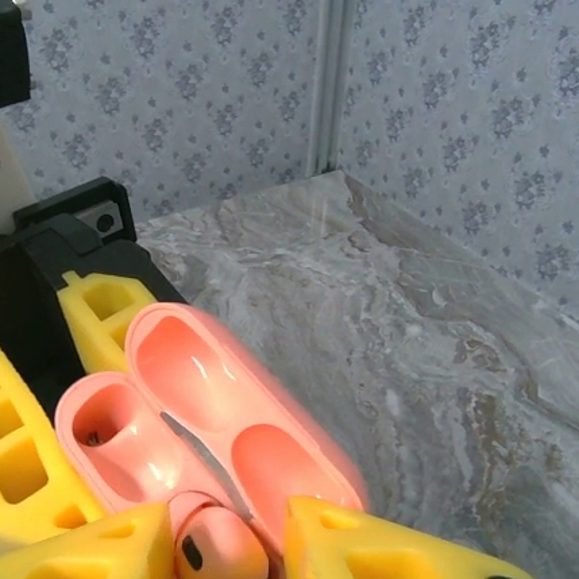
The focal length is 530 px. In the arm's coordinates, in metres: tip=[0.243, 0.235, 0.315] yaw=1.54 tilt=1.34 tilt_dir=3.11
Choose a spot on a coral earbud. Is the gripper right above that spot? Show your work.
Coral earbud: pixel (220, 560)
Spot straight below the gripper: (228, 523)
Gap right in the image ≈ -0.002 m
Gap up in the image ≈ -0.010 m
Image right, in the arm's axes = (cos(yaw), sin(yaw)) = (cos(1.54), sin(1.54)) = (0.031, 1.000)
Image up, in the arm's axes = (-sin(yaw), cos(yaw)) = (-1.000, 0.031)
Move = gap right * image right + gap up * image up = -0.002 * (0.031, 1.000) + (-0.010) * (-1.000, 0.031) = (0.010, -0.002) m
New position = tip + move = (0.243, 0.235) + (0.010, -0.002) = (0.253, 0.233) m
Length of the move = sqrt(0.010^2 + (-0.002)^2) = 0.010 m
Lined up (within 0.02 m)? 0.010 < 0.02, so yes
